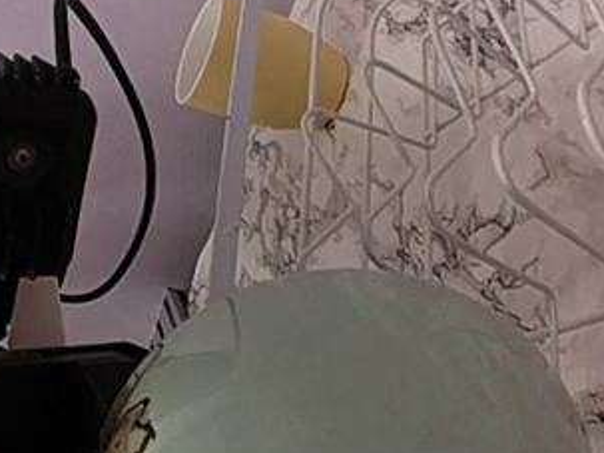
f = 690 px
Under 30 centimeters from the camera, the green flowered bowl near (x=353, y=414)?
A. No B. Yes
B
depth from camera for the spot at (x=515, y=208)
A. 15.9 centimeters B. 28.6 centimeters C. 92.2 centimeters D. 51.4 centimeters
B
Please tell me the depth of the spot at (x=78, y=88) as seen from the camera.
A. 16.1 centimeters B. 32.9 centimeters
A
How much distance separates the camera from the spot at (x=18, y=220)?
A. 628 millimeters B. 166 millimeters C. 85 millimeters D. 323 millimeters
B
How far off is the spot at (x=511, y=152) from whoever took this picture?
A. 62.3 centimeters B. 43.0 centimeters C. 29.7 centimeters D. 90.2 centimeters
C
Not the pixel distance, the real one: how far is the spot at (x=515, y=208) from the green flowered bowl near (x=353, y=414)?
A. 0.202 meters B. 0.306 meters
A
